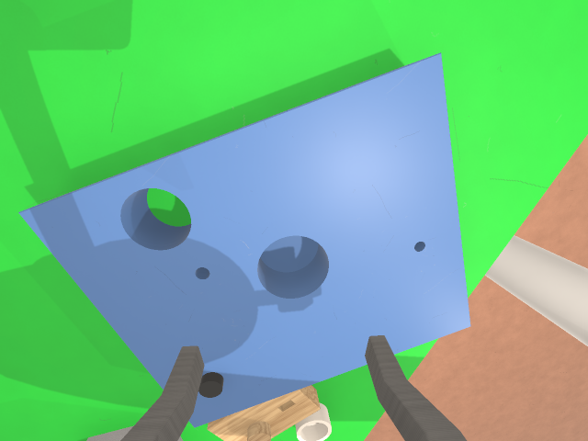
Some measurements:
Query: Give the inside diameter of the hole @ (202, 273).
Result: Roughly 0.8 cm
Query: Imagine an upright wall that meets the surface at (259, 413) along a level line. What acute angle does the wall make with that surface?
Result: Roughly 90 degrees
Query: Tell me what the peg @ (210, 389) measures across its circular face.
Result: Roughly 1.5 cm
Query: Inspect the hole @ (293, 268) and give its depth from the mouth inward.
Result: Roughly 3.0 cm
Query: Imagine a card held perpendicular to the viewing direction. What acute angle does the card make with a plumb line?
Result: Roughly 68 degrees
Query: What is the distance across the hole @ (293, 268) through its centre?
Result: Roughly 4.3 cm
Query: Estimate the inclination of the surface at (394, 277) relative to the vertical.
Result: Roughly 90 degrees
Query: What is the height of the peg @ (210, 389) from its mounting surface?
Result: Roughly 0.7 cm
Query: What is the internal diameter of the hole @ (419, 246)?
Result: Roughly 0.7 cm
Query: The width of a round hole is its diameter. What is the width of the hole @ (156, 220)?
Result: Roughly 3.4 cm
